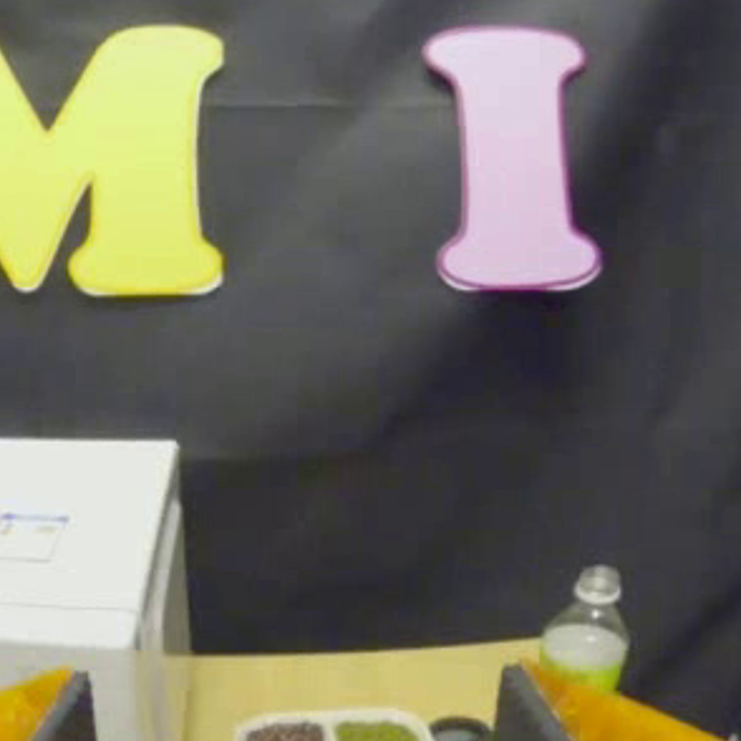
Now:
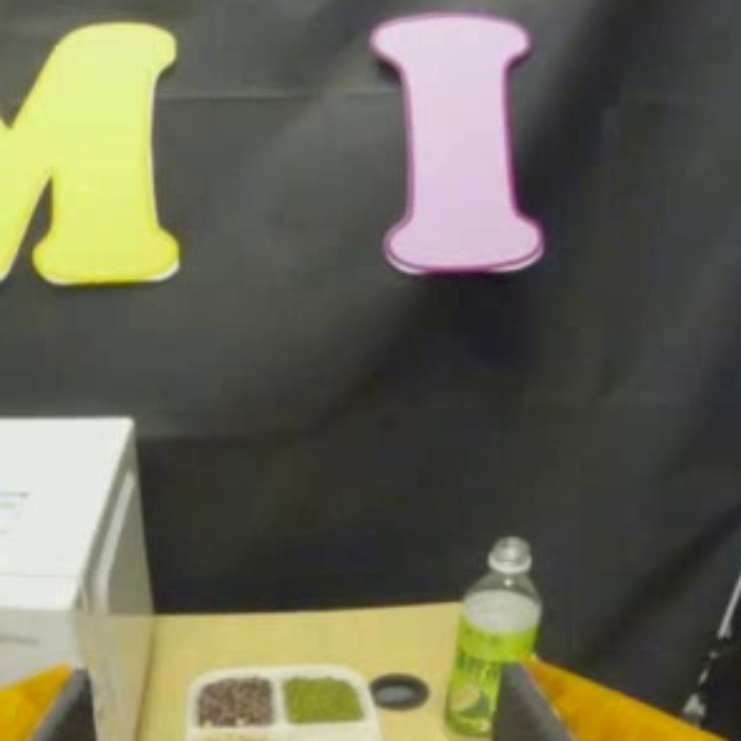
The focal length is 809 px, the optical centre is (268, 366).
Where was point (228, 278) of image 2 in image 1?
[274, 293]
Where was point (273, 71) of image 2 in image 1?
[323, 80]
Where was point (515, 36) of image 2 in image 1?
[570, 51]
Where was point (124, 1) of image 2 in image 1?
[170, 3]
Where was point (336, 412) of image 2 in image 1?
[385, 438]
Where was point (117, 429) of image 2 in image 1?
[161, 452]
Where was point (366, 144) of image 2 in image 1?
[419, 157]
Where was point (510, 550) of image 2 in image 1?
[598, 580]
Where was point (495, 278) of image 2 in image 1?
[550, 298]
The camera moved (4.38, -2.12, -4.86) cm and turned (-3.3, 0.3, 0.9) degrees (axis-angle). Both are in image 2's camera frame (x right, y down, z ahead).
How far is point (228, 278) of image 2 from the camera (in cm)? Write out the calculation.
Same point in image 1: (274, 293)
Lens distortion: too large to triangulate
Estimated depth: about 84.2 cm
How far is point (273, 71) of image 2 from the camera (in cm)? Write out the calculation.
Same point in image 1: (323, 80)
Lens distortion: too large to triangulate
Estimated depth: about 79.6 cm
